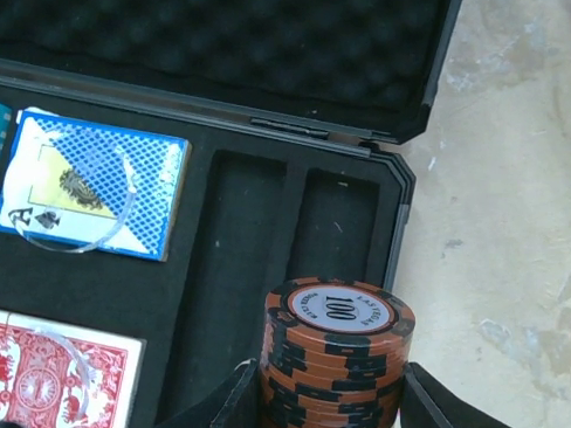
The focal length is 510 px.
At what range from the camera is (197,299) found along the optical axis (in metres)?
0.290

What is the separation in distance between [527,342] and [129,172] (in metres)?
0.255

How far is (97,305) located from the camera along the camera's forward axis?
0.275 meters

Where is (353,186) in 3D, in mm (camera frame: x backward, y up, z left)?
(-288, 15, -39)

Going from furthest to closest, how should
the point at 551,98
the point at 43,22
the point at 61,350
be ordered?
the point at 551,98 > the point at 43,22 > the point at 61,350

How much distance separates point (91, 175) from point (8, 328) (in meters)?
0.089

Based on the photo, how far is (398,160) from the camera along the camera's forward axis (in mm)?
271

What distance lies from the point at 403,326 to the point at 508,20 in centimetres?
28.2

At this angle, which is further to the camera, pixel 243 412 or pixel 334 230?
pixel 334 230

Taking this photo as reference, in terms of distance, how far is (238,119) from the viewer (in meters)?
0.287

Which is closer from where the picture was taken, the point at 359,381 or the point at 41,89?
the point at 359,381

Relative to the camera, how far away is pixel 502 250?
0.310 metres

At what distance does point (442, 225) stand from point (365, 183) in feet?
0.234

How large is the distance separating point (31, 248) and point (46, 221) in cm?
2.2

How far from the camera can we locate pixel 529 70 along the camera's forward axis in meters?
0.323

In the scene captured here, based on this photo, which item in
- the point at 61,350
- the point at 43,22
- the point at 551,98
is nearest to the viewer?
the point at 61,350

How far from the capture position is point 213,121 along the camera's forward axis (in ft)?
0.930

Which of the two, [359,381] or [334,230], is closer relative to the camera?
[359,381]

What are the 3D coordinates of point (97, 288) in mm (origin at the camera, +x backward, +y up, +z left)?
(-276, -39, 98)

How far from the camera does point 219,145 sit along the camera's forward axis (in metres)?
0.282

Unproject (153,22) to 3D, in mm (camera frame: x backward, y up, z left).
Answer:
(-278, 100, 68)

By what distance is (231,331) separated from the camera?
28.8 centimetres

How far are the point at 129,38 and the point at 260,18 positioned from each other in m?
0.073
